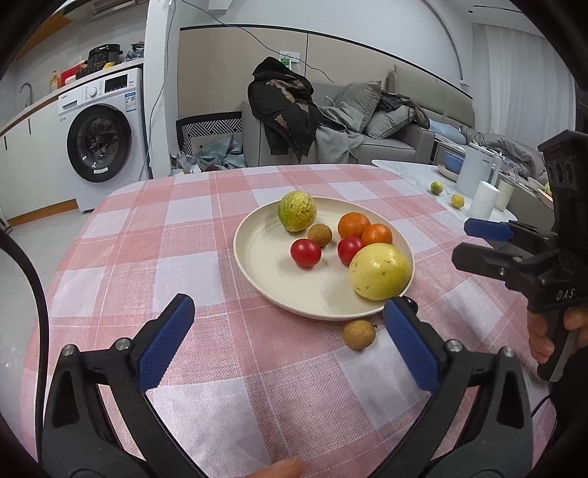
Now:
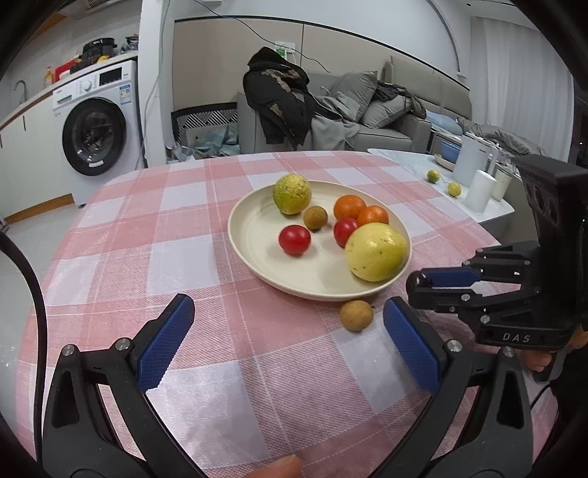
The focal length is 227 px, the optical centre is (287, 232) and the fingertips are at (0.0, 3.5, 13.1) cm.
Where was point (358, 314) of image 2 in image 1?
[361, 334]
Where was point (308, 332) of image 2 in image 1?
[311, 350]
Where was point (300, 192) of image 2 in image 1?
[304, 210]
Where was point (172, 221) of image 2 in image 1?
[178, 236]
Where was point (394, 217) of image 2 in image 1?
[397, 235]
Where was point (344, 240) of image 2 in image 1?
[348, 259]
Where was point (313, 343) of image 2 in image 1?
[316, 360]
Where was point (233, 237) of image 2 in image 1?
[239, 254]
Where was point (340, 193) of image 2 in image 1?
[344, 210]
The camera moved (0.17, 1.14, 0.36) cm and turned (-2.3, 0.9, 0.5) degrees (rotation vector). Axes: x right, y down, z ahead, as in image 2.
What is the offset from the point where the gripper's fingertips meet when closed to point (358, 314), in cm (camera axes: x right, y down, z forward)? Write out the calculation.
Same point in image 1: (361, 334)
Lens distortion: too large to triangulate
Depth ~ 17.7 cm
Right of the camera ~ 6.0 cm
Down from the camera ~ 7.0 cm
Offset = (right, down, depth) - fingertips = (6.0, 7.0, 17.7) - (0.0, 3.5, 13.1) = (6.0, 3.5, 4.6) cm
Would the fingertips close on that exact spot? no
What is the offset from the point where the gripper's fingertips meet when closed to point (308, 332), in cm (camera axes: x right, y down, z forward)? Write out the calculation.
Same point in image 1: (311, 350)
Lens distortion: too large to triangulate
Depth ~ 19.0 cm
Right of the camera ~ 1.9 cm
Down from the camera ~ 9.1 cm
Offset = (right, down, depth) - fingertips = (1.9, 9.1, 19.0) - (0.0, 3.5, 13.1) = (1.9, 5.6, 5.9) cm
Would the fingertips close on that exact spot? no
